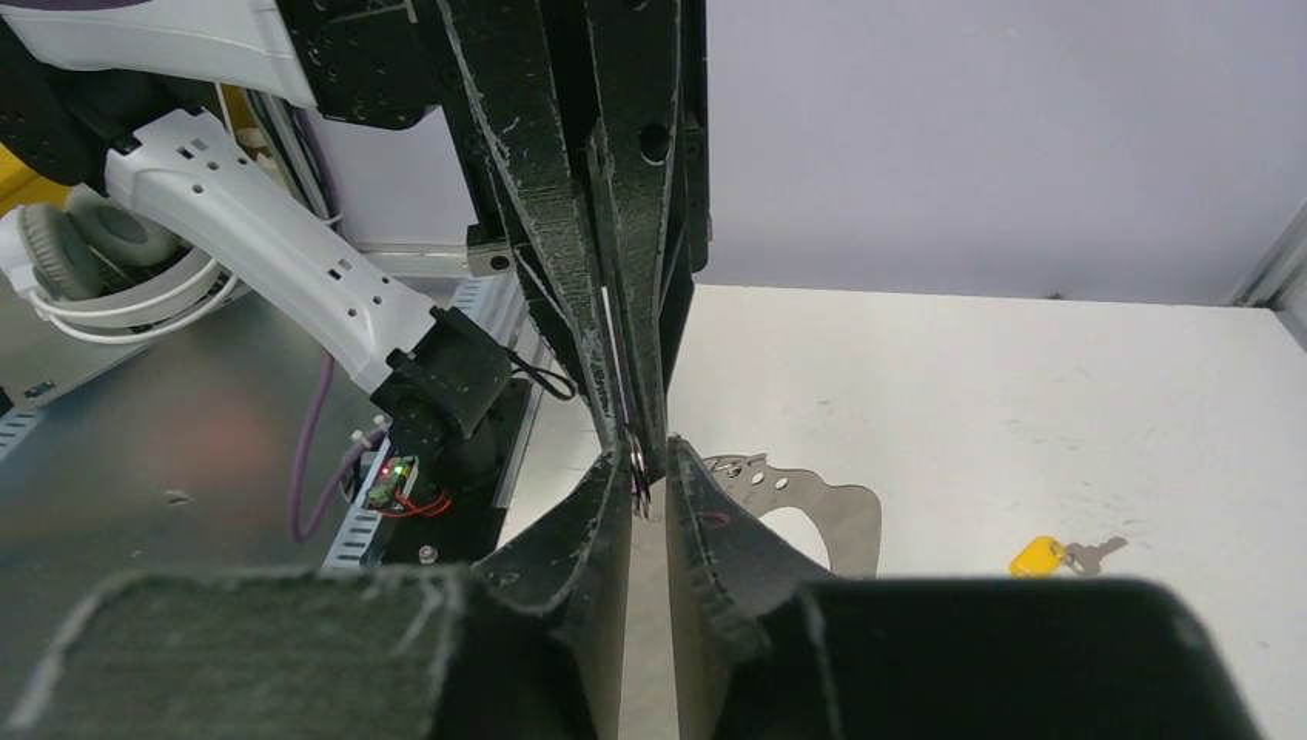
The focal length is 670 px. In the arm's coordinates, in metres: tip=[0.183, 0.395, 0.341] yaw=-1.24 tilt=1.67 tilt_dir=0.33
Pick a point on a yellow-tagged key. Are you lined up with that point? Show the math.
Yellow-tagged key: at (1041, 558)
Where the gripper would land if lowered vertically: (652, 506)
Offset right in the picture ≈ 0.269 m
Offset up in the picture ≈ 0.153 m, after correcting for the viewing angle (in raw pixels, the point is below the landing spot)
Picture right, in the arm's axes = (cos(yaw), sin(yaw)) = (cos(-1.24), sin(-1.24)) = (0.325, -0.946)
Picture up, in the arm's axes = (-sin(yaw), cos(yaw)) = (0.946, 0.325)
Move = offset right × picture right + offset up × picture up = 0.269 × (0.325, -0.946) + 0.153 × (0.946, 0.325) = (0.232, -0.205) m
Target = tip + move = (0.183, 0.395) + (0.232, -0.205) = (0.415, 0.190) m
Length of the move = √(0.232² + (-0.205)²) = 0.310 m
Lined up (within 0.02 m)? 0.310 ≥ 0.02, so no
